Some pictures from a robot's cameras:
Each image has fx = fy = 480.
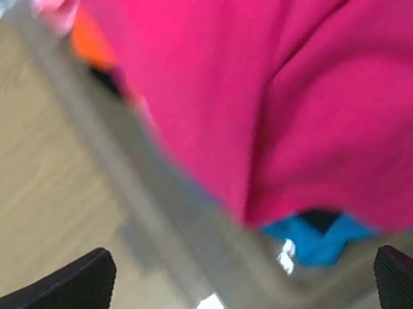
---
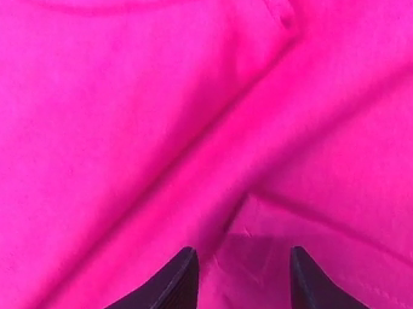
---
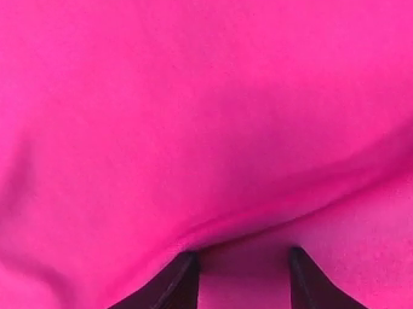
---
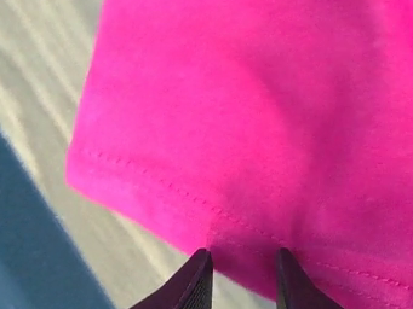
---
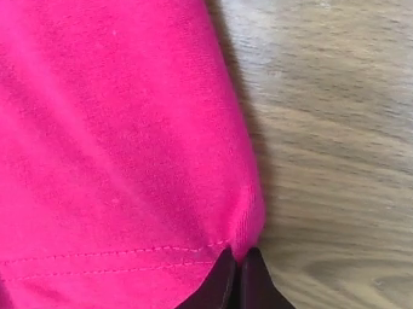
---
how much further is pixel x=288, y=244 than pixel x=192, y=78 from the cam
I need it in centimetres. Looks like 2.2 cm.
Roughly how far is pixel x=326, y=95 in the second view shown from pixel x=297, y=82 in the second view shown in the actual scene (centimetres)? Around 1.1 cm.
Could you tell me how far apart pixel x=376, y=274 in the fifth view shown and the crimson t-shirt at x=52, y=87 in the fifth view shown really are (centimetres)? The distance is about 10.6 cm.
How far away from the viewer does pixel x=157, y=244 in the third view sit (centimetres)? Its depth is about 15.0 cm.
